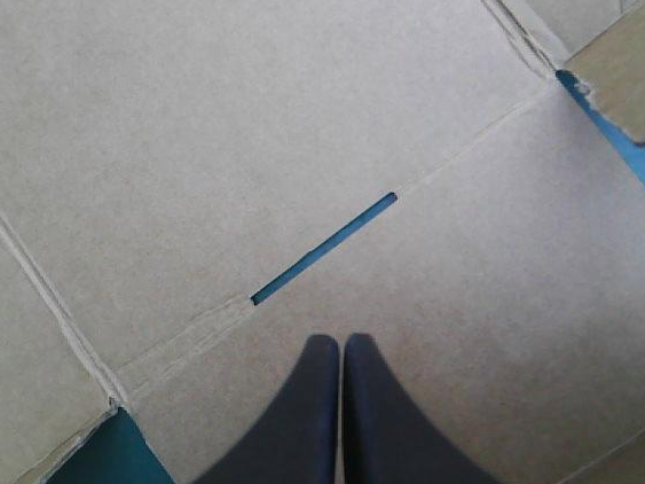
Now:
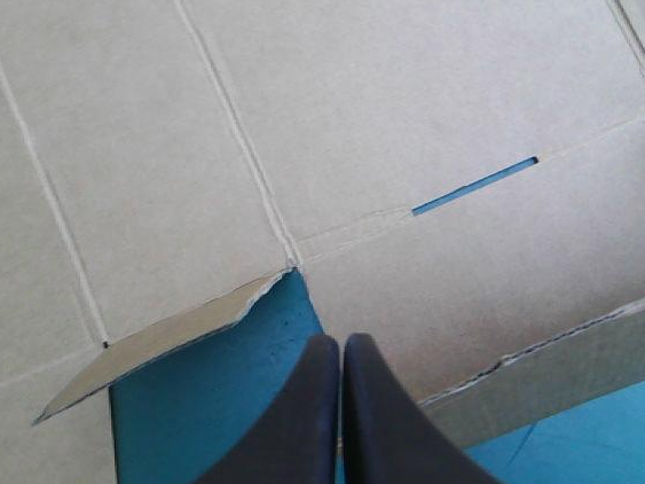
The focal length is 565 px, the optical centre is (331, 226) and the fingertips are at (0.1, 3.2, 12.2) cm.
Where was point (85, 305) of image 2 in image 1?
out of view
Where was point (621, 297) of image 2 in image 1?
[546, 364]
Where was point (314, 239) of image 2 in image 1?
[135, 363]
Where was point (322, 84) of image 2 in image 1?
[100, 152]
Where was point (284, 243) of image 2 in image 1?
[99, 378]
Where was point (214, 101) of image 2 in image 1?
out of view
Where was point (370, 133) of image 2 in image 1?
[176, 206]
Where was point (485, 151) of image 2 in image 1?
[327, 199]
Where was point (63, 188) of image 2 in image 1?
out of view
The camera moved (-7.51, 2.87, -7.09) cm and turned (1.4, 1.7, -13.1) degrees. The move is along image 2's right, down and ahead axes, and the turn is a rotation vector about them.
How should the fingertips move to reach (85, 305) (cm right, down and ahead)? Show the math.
Same point in image 1: out of view, so can't triangulate
Estimated depth ≈ 27.7 cm
Right of the camera = (x − centre x) × depth / focal length = (85 − 331) × 27.7 / 565 = -12.1 cm
Down from the camera = (y − centre y) × depth / focal length = (305 − 226) × 27.7 / 565 = 3.9 cm
From the fingertips = (right, down, depth) − fingertips = (-12.1, 3.9, 27.7) − (0.1, 3.2, 12.2) = (-12.2, 0.7, 15.5) cm
If I closed now, would that point be between the fingertips? no
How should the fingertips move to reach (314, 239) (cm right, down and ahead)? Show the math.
Same point in image 1: (135, 363)
Lens distortion: small
Without the rotation = (135, 363) rotated by (-1.4, -1.7, 13.1) degrees = (87, 328)
Disparity in x = 87 − 314 = -227 px
Pixels from centre = 87 − 331 = -244 px
Depth = (focal length × move right − pixels from centre × move ahead) / disparity = (565 × (-7.51) − (-244) × (-7.09)) / (-227) = (-4243.15 − 1729.96) / (-227) = -5973.11 / (-227) = 26.3 cm
Right of the camera = (x − centre x) × depth / focal length = (314 − 331) × 26.3 / 565 = -0.8 cm
Down from the camera = (y − centre y) × depth / focal length = (239 − 226) × 26.3 / 565 = 0.6 cm
From the fingertips = (right, down, depth) − fingertips = (-0.8, 0.6, 26.3) − (0.1, 3.2, 12.2) = (-0.9, -2.6, 14.1) cm
If I closed now, would that point be between the fingertips? no
